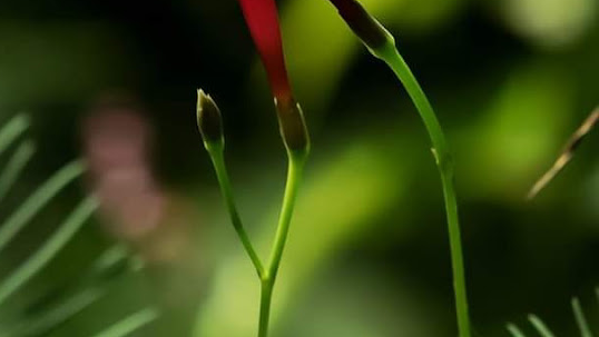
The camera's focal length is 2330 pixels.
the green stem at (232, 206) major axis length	1.6 cm.
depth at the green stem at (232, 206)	25.8 cm.
